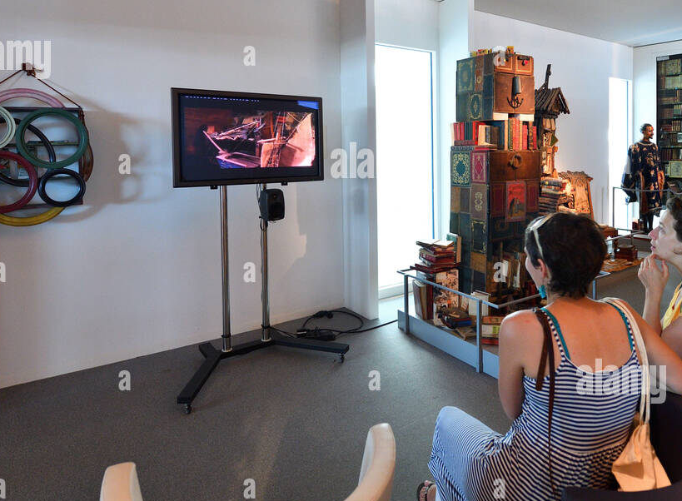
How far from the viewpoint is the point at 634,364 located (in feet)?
3.99

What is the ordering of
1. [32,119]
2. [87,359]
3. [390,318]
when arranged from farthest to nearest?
[390,318] → [87,359] → [32,119]

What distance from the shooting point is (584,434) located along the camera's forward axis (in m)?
1.25

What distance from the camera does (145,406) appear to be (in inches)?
125

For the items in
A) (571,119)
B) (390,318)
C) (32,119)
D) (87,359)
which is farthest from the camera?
(571,119)

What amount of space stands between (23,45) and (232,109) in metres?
1.43

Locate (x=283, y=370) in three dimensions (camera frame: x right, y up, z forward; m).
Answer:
(-0.40, -0.85, 3.59)

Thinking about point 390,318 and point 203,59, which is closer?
point 203,59

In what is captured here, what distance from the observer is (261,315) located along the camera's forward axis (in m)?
4.43

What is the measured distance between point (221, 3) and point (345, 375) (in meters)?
3.12

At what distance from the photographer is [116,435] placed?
2.86 m

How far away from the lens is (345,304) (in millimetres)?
4827

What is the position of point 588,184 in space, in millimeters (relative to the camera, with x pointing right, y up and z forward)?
(3588, 963, 6628)

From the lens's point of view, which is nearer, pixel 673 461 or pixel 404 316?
pixel 673 461

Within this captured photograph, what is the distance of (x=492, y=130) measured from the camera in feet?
13.5

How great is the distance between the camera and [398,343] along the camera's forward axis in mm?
4011

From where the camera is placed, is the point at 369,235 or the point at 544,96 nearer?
the point at 369,235

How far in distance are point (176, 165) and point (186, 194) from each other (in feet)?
2.69

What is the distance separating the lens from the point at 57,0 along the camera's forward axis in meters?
3.32

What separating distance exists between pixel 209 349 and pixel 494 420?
6.82 ft

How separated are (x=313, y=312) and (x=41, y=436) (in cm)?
231

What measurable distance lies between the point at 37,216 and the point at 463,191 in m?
3.25

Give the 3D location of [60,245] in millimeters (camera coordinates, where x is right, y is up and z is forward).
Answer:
(-1948, 51, 3530)
